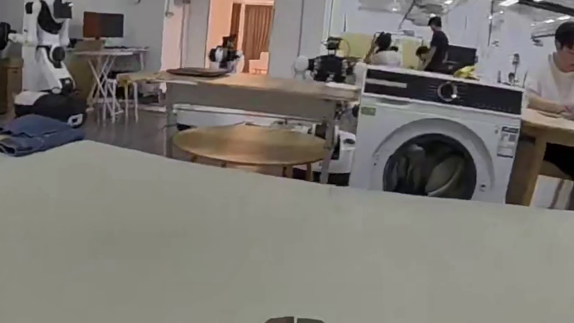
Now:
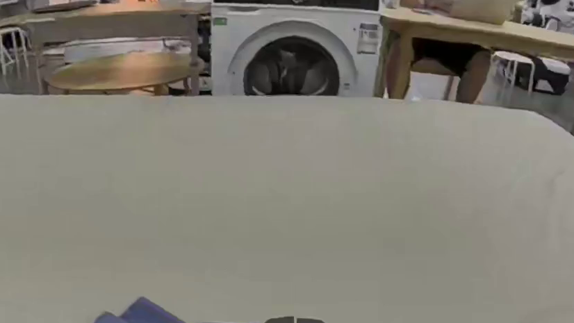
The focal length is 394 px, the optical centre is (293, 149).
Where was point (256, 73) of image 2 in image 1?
[391, 166]
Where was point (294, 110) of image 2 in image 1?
[462, 215]
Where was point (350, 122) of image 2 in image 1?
[518, 233]
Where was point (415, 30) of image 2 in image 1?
[549, 136]
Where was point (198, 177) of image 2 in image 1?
[406, 284]
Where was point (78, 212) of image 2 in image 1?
[295, 312]
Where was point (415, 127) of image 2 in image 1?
out of view
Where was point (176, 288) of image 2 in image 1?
out of view
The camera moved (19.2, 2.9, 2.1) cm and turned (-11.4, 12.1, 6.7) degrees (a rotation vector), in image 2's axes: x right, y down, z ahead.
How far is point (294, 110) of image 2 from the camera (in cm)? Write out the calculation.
In image 1: (462, 215)
Lens distortion: too large to triangulate
Depth by eye: about 85.3 cm
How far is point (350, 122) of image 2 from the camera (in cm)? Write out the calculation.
In image 1: (518, 233)
Lens distortion: too large to triangulate
Depth by eye: about 78.9 cm
